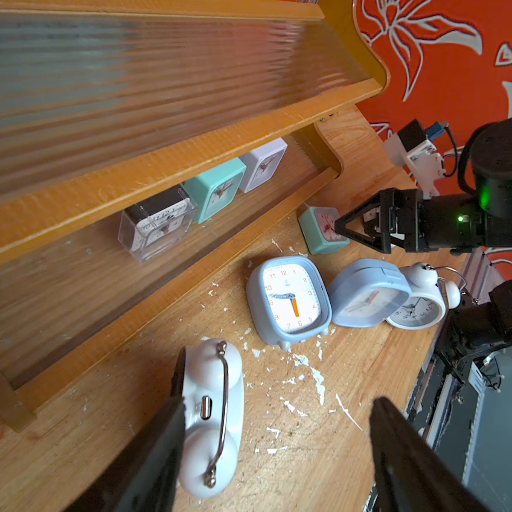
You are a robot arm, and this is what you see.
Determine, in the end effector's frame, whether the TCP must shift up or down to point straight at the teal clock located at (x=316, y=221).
down
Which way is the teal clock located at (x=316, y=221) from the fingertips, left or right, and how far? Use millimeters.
62 mm to the right
